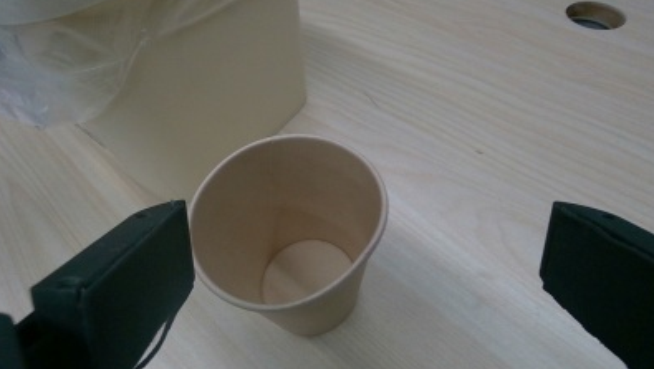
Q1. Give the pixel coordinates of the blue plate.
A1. Not visible

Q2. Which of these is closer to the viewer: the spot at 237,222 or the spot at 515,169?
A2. The spot at 237,222

